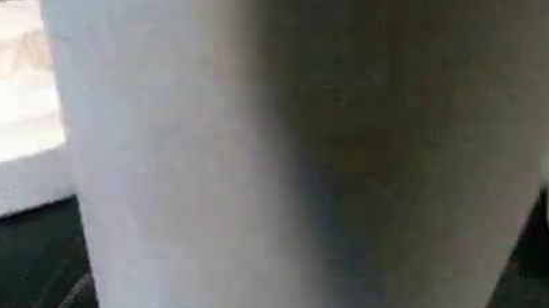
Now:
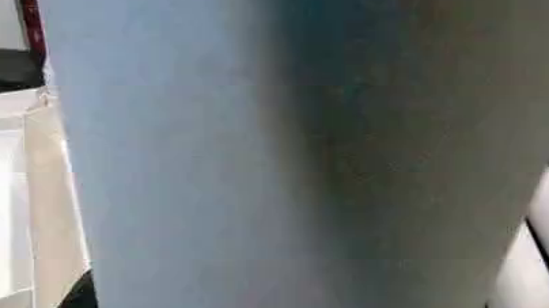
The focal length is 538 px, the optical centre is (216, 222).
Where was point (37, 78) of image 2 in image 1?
out of view
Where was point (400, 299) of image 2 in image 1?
on the gripper
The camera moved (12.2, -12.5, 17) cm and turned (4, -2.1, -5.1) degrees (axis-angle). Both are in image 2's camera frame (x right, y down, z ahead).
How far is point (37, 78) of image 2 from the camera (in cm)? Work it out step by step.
In image 1: out of view, so can't triangulate
Estimated depth ≈ 64.3 cm
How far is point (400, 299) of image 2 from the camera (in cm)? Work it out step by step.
In image 1: it moves with the camera, so can't triangulate
Estimated depth ≈ 5.1 cm
